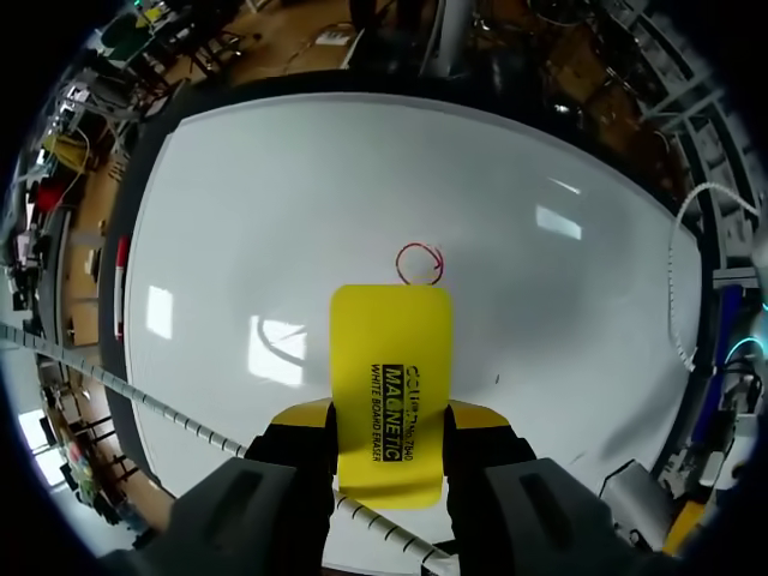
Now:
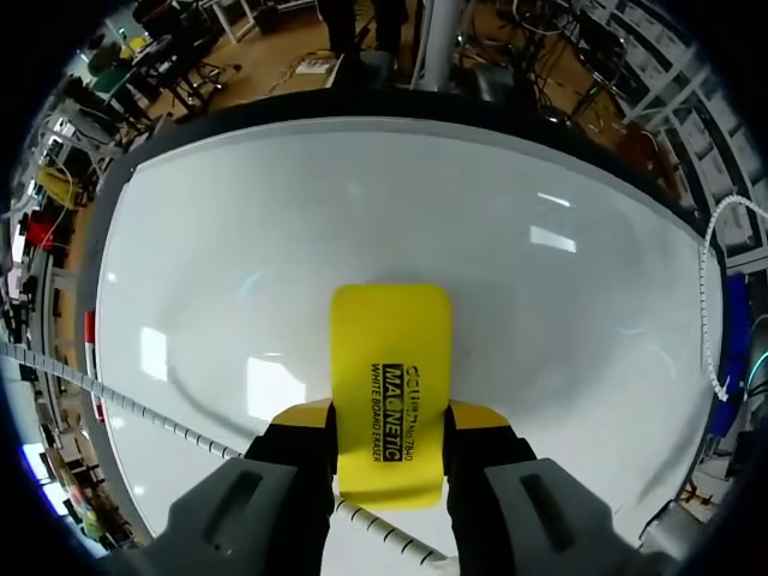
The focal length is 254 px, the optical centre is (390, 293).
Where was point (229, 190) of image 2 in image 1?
[269, 138]
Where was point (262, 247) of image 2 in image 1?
[291, 175]
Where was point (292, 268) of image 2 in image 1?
[311, 187]
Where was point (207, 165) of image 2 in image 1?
[249, 121]
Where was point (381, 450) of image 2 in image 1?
moved
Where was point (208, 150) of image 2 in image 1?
[250, 111]
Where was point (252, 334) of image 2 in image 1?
[278, 230]
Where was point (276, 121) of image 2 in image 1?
[305, 94]
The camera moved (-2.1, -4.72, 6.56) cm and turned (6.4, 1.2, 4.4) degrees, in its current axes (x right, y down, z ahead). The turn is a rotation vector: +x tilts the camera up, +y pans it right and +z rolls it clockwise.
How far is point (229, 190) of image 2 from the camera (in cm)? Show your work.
Same point in image 1: (269, 138)
Lens distortion: too large to triangulate
Depth ≈ 14.0 cm
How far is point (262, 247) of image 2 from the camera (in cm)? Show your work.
Same point in image 1: (291, 175)
Lens distortion: too large to triangulate
Depth ≈ 13.4 cm
